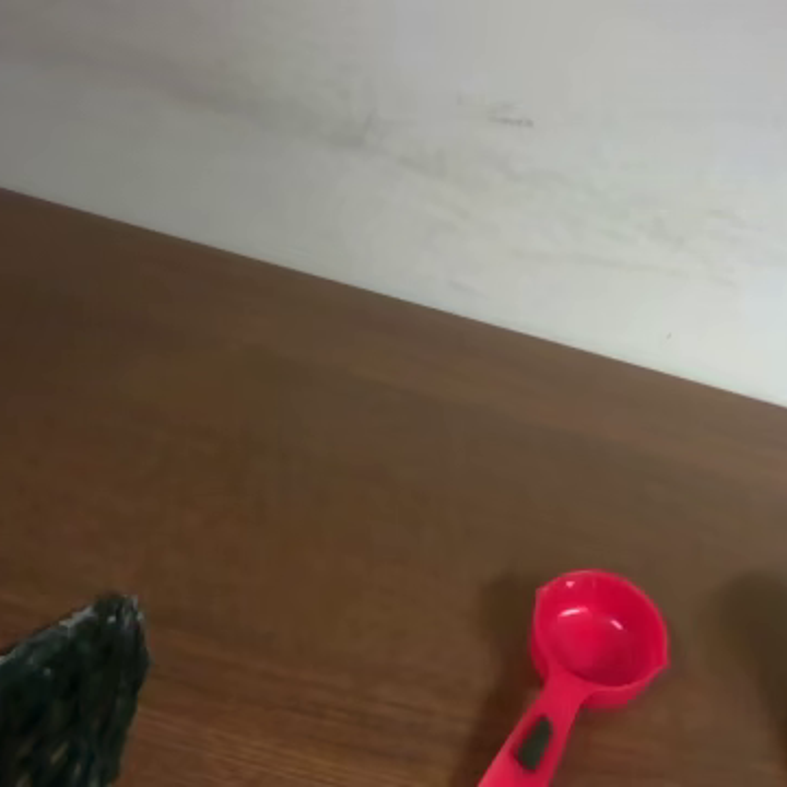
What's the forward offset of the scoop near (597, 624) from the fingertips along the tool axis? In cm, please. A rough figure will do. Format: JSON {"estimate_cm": 17}
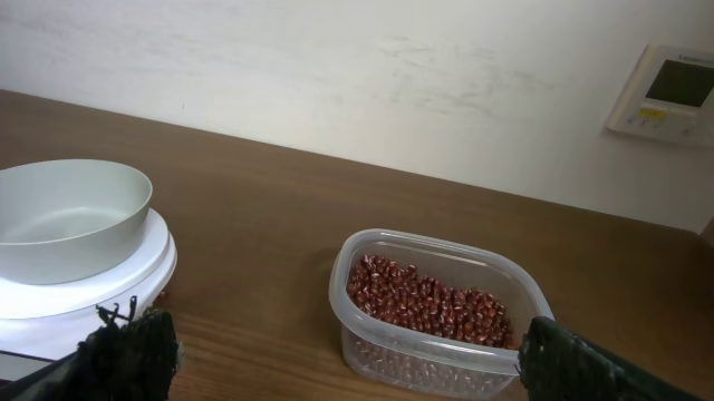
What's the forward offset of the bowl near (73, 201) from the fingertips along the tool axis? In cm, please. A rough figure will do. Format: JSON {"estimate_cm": 21}
